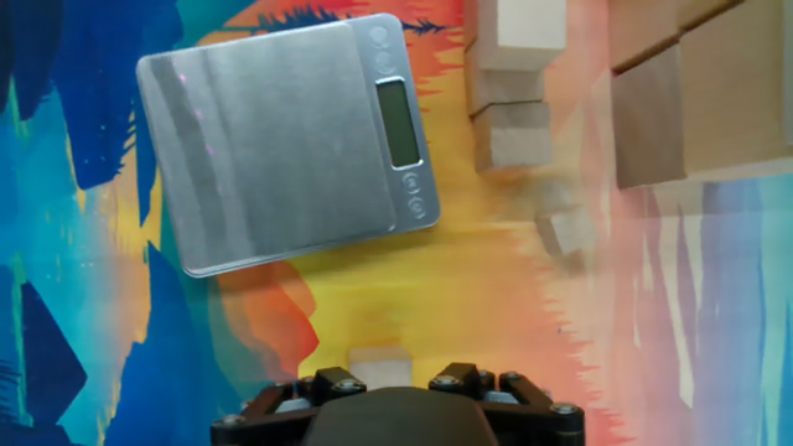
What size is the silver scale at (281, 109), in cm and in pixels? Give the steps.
Real size ≈ 12.6 cm
Edge pixels: (162, 169), (419, 112)
Size in pixels = √((419 - 162)² + (169 - 112)²) = 263 px
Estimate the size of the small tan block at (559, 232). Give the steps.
Real size ≈ 2.6 cm
Edge pixels: (541, 238), (591, 222)
Size in pixels = √((591 - 541)² + (238 - 222)²) = 52 px
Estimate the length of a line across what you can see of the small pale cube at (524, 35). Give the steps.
Real size ≈ 3.9 cm
Edge pixels: (478, 35), (565, 35)
Size in pixels = 565 - 478 = 87 px
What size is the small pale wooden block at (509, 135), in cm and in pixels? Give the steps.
Real size ≈ 3.5 cm
Edge pixels: (476, 138), (549, 133)
Size in pixels = √((549 - 476)² + (138 - 133)²) = 73 px
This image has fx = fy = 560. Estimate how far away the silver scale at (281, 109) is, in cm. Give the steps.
Distance = focal length × real size / size in pixels = 560 × 12.6 / 263 = 26.8 cm
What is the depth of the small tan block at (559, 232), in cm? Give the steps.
Distance = focal length × real size / size in pixels = 560 × 2.6 / 52 = 28.0 cm
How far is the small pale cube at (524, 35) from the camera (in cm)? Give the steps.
Distance = focal length × real size / size in pixels = 560 × 3.9 / 87 = 25.1 cm
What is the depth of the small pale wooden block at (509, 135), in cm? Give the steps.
Distance = focal length × real size / size in pixels = 560 × 3.5 / 73 = 26.8 cm
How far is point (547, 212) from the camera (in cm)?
29.9
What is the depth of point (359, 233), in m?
0.272
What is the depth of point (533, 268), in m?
0.298
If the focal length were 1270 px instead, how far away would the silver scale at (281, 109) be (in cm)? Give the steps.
Distance = focal length × real size / size in pixels = 1270 × 12.6 / 263 = 60.8 cm
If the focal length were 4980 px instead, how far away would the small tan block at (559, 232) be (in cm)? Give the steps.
Distance = focal length × real size / size in pixels = 4980 × 2.6 / 52 = 249.0 cm
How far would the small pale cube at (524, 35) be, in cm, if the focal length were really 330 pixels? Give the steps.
Distance = focal length × real size / size in pixels = 330 × 3.9 / 87 = 14.8 cm
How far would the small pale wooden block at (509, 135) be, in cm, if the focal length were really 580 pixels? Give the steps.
Distance = focal length × real size / size in pixels = 580 × 3.5 / 73 = 27.8 cm
